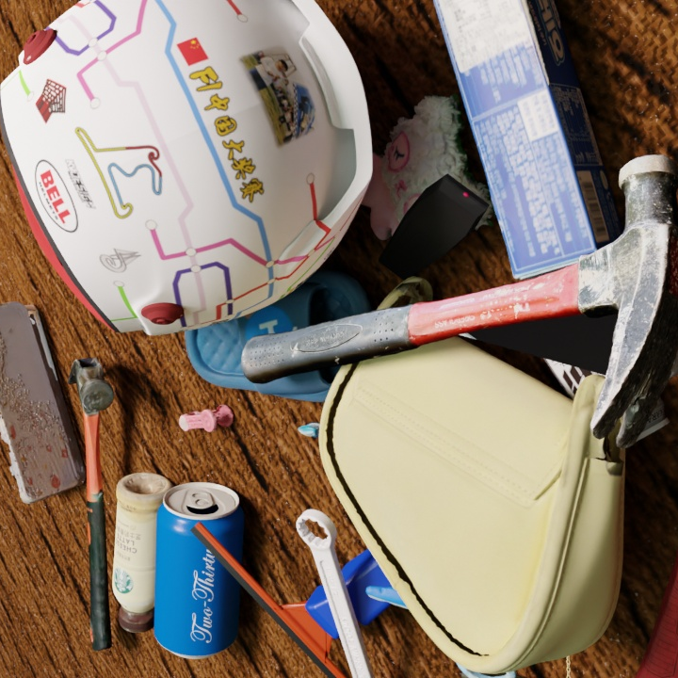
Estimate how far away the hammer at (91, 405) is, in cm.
89.6
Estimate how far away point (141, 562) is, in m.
0.845
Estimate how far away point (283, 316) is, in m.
0.670
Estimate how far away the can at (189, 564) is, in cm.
79.5
